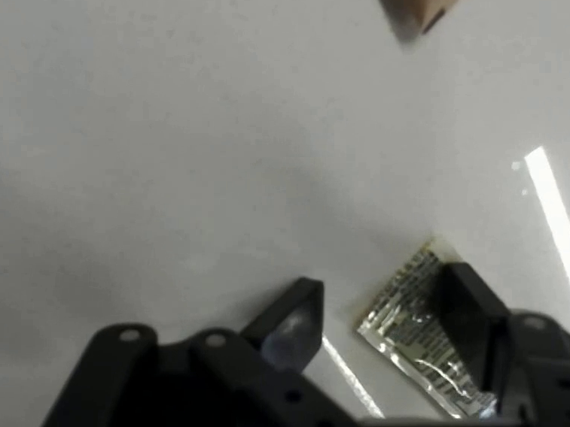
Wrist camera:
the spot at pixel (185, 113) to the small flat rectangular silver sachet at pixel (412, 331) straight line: 9.8 cm.
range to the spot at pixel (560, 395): 9.3 cm.
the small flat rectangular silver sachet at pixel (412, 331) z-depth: 17.4 cm.
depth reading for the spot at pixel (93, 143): 12.5 cm.
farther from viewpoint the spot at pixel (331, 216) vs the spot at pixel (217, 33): The spot at pixel (331, 216).
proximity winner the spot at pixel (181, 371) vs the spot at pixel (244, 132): The spot at pixel (181, 371).
